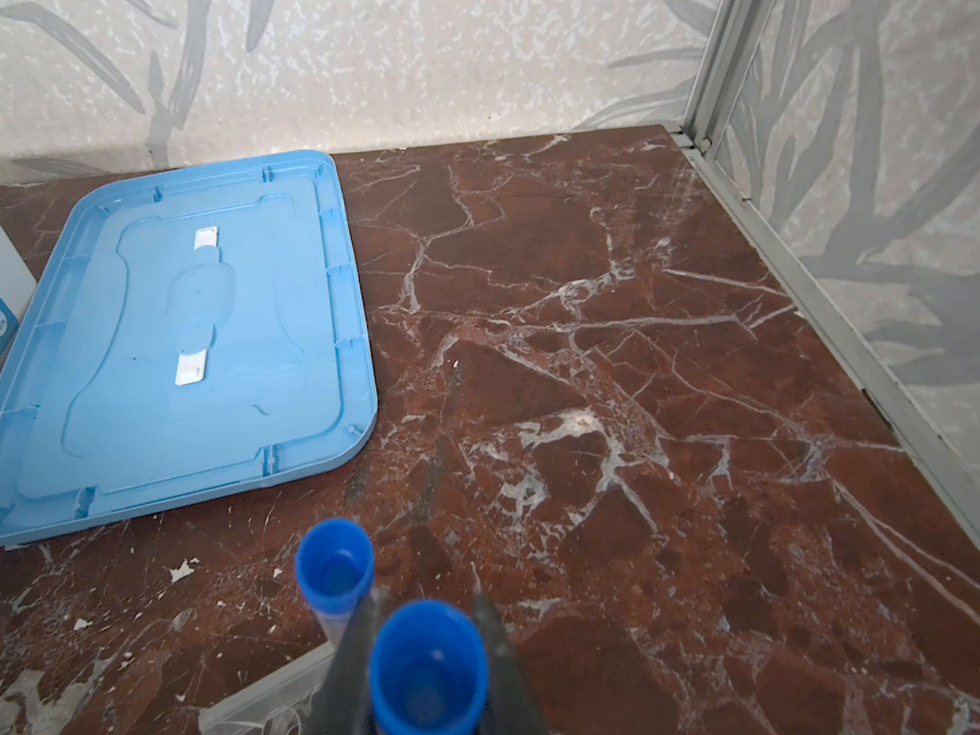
If a vertical line swept across the image from right to left, which would it hit last: the blue cap @ (x=335, y=548) or the blue lid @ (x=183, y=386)?
Answer:
the blue lid
Would a person facing the camera need to reach to their right to get the blue cap @ (x=335, y=548)?
Answer:
yes
Towing the blue lid and the blue cap @ (x=335, y=548) away from the lens together, is the blue lid the trailing one?
Answer:
no
Which of the blue cap @ (x=335, y=548) or the blue lid would a ball rolled straight from the camera at constant speed hit first, if aimed at each in turn?
Answer:
the blue cap
Should the camera swing left or right to carry the blue lid away from the centre of the view?
Answer:
right
